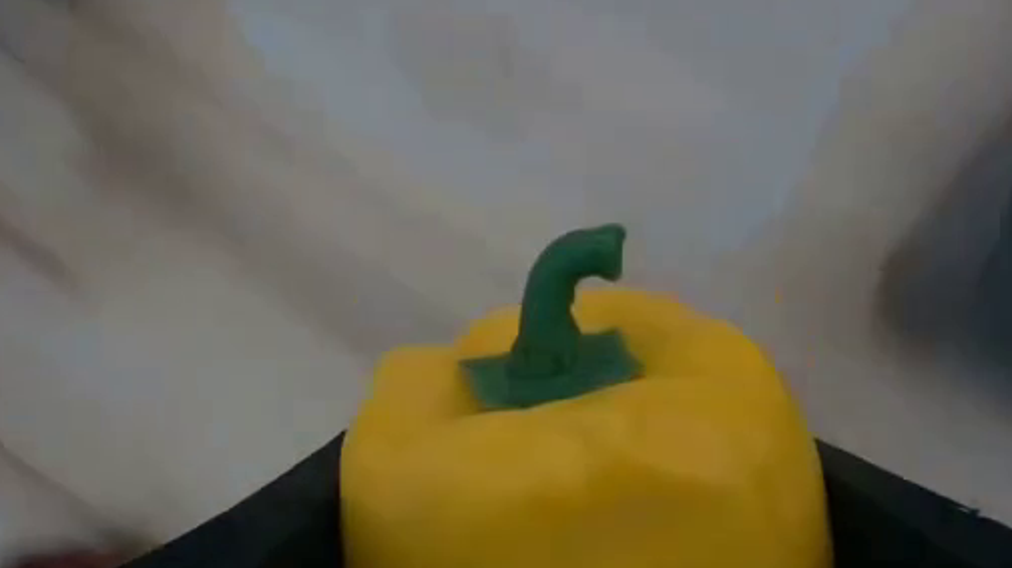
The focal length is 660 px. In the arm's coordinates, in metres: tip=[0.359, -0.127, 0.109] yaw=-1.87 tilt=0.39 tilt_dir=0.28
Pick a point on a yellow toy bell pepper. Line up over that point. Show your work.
Yellow toy bell pepper: pixel (587, 536)
Spot straight below the gripper: (588, 458)
Offset right in the image ≈ 0.003 m
Offset up in the image ≈ -0.004 m
Image right, in the arm's axes = (cos(yaw), sin(yaw)) = (cos(-1.87), sin(-1.87)) = (-0.295, -0.956)
Image up, in the arm's axes = (-sin(yaw), cos(yaw)) = (0.956, -0.295)
Move = offset right · image right + offset up · image up = 0.003 · (-0.295, -0.956) + (-0.004) · (0.956, -0.295) = (-0.005, -0.002) m
Goal = tip + move = (0.359, -0.127) + (-0.005, -0.002) = (0.354, -0.129) m
Distance to move = √((-0.005)² + (-0.002)²) = 0.005 m
Already lined up (within 0.02 m)? 0.005 < 0.02, so yes
